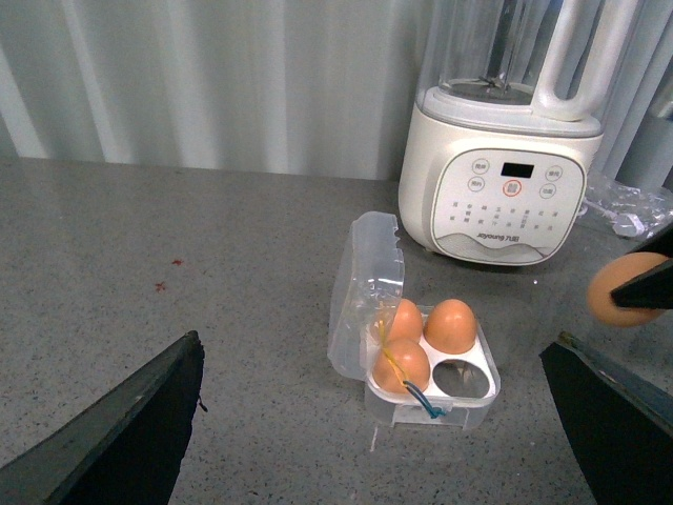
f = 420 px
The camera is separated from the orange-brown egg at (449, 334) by 32.6 centimetres.
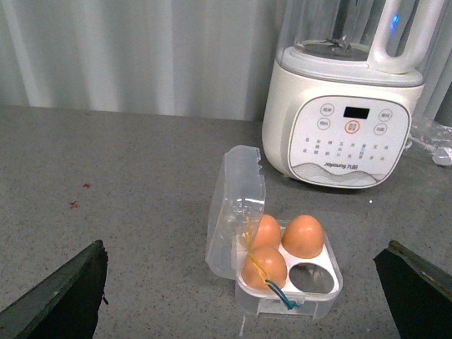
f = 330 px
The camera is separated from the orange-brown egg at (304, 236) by 32.7 centimetres.
